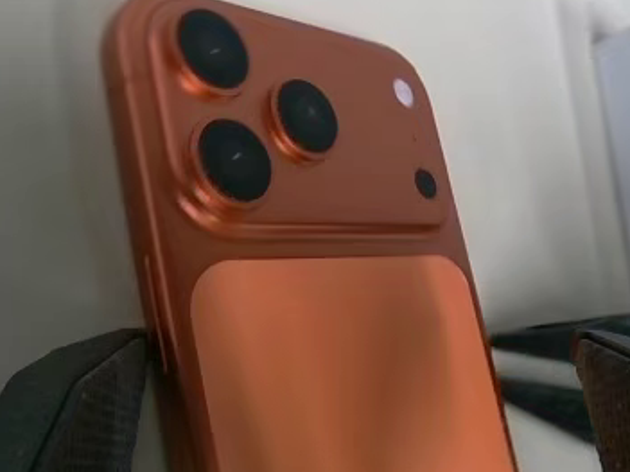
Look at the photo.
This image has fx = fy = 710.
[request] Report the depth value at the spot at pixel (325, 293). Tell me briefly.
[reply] The spot at pixel (325, 293) sits about 11.4 cm away.
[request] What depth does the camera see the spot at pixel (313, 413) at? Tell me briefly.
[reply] The camera is 10.5 cm from the spot at pixel (313, 413).
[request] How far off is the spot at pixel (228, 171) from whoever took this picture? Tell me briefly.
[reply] Maybe 10.6 cm.
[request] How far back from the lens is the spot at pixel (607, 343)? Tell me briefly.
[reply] Around 9.6 cm.
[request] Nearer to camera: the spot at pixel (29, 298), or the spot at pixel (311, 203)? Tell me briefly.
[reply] the spot at pixel (29, 298)
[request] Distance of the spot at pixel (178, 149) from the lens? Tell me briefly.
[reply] Depth: 10.4 cm.
